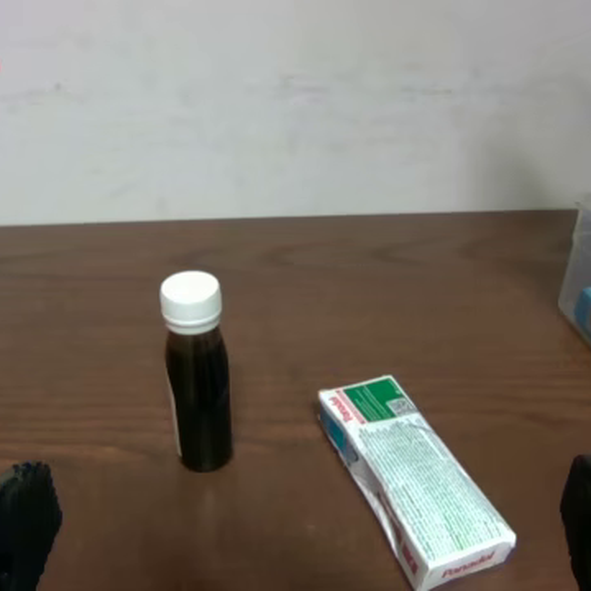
Measuring sideways from the small dark bottle at column 189, row 294, which edge of the frame, left or right, could a ruler reach in the shortest distance? Answer: Left.
If this photo were rotated a quarter turn anticlockwise, which part would the small dark bottle at column 189, row 294 end up in, top or bottom? Answer: Bottom.
